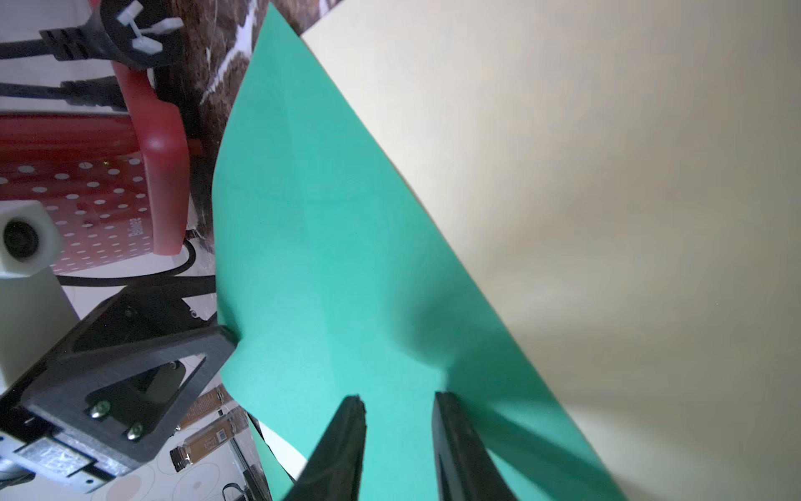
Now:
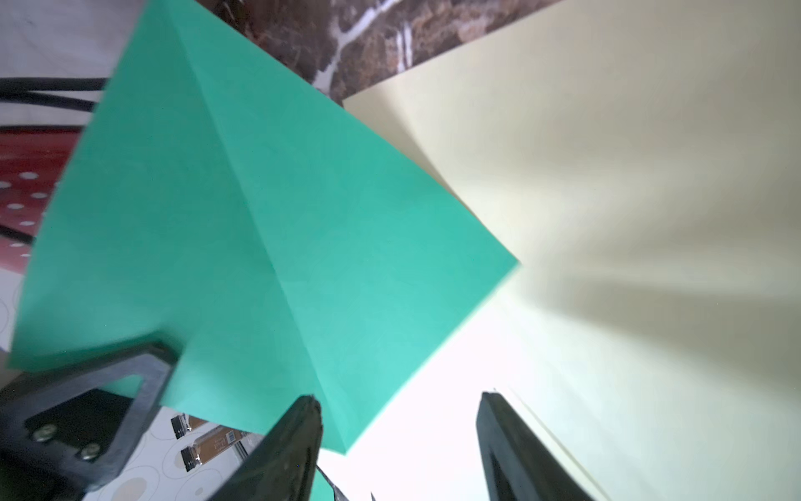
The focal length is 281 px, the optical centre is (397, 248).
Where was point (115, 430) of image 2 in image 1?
moved
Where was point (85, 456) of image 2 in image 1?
moved
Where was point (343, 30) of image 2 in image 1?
out of view
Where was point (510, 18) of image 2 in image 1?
out of view
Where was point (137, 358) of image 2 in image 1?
moved
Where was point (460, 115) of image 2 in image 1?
[402, 71]
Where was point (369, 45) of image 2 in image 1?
out of view
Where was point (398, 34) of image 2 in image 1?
out of view
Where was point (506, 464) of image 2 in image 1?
on the gripper
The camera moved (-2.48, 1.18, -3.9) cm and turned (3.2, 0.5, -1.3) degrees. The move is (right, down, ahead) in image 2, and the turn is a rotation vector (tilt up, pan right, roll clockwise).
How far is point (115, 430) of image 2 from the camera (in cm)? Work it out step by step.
Same point in image 1: it moved, so can't triangulate
Depth by eye ≈ 12.4 cm
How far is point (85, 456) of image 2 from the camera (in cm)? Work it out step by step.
Same point in image 1: it moved, so can't triangulate
Depth by eye ≈ 11.8 cm
